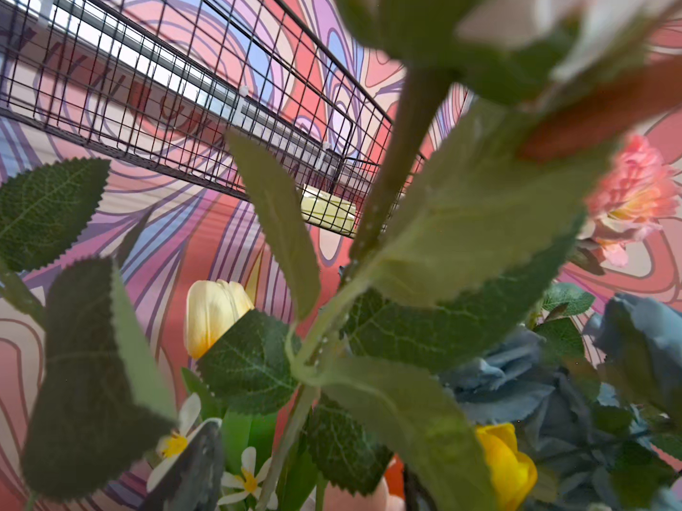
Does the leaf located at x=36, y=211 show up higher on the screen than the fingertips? Yes.
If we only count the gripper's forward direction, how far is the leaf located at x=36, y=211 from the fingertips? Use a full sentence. Along the gripper's pointing direction, the leaf located at x=36, y=211 lies ahead of the fingertips by 1.6 in.
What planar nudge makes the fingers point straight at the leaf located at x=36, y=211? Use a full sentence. The planar move that aligns the end effector with the leaf located at x=36, y=211 is 3.6 in to the left and 2.0 in up.
